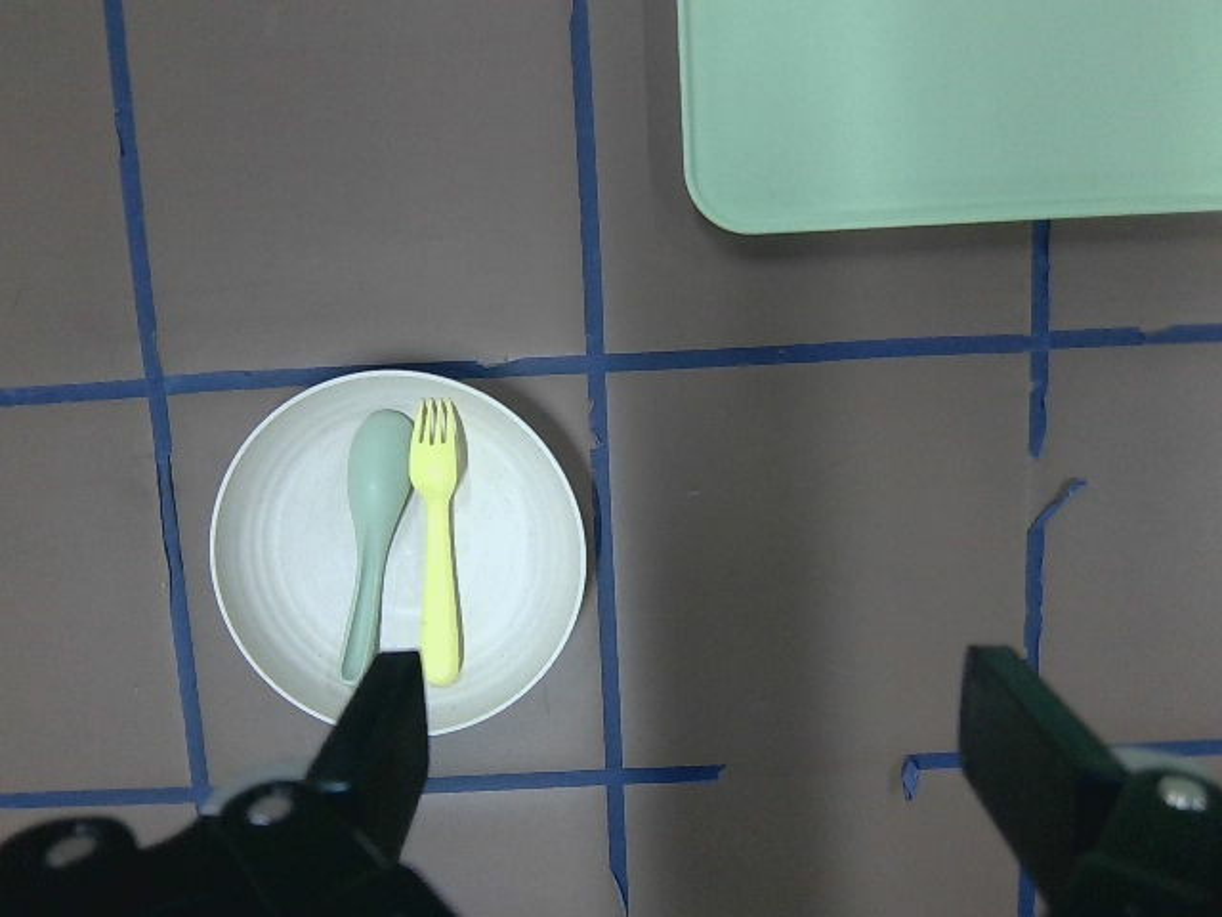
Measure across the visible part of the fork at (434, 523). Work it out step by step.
Physical size ≈ 15.6 cm
Endpoints: (432, 400), (437, 684)
Size in pixels = √((437 - 432)² + (684 - 400)²) = 284 px
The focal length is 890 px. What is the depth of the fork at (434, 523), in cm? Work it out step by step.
Depth = focal length · physical size / size in pixels = 890 · 15.6 / 284 = 48.9 cm
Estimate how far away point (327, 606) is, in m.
0.497
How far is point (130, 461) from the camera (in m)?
0.487
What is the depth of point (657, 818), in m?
0.516
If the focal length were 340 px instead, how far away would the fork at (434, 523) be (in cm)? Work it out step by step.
Depth = focal length · physical size / size in pixels = 340 · 15.6 / 284 = 18.7 cm
